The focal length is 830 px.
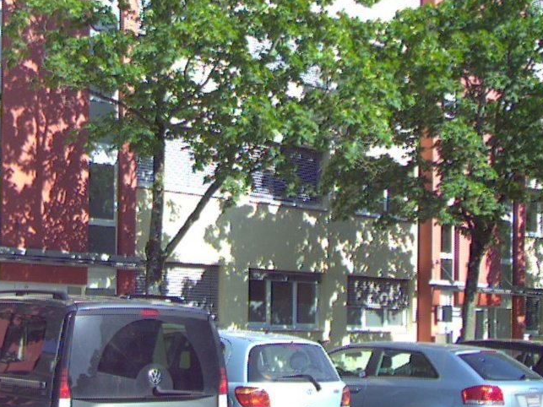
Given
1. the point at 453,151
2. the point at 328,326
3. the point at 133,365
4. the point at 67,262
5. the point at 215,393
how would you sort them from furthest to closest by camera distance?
the point at 328,326 → the point at 453,151 → the point at 67,262 → the point at 215,393 → the point at 133,365

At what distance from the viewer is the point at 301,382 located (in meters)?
8.34

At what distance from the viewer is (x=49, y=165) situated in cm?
1852

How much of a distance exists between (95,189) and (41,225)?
2.65 m

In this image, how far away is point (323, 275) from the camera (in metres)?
25.2

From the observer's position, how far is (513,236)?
31091 mm

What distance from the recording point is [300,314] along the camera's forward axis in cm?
2473

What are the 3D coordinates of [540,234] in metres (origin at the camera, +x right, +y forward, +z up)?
(9.28, 33.16, -1.20)

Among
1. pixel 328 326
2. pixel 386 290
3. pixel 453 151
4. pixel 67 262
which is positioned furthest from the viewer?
pixel 386 290

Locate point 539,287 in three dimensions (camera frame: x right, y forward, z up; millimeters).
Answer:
(8514, 30205, -2796)

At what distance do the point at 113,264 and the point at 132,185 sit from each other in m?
2.09

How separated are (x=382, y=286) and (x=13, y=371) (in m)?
22.0

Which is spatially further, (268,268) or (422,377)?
(268,268)

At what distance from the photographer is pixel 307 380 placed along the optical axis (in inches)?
332

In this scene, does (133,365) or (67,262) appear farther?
(67,262)

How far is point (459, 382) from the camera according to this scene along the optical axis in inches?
378

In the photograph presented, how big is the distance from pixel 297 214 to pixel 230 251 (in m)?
2.74

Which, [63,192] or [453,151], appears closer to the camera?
[63,192]

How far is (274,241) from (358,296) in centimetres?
386

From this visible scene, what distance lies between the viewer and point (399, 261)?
1088 inches

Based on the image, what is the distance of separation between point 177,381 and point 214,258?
1628cm

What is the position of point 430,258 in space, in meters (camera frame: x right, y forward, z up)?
(4.74, 27.85, -1.73)

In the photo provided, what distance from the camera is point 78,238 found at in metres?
18.8
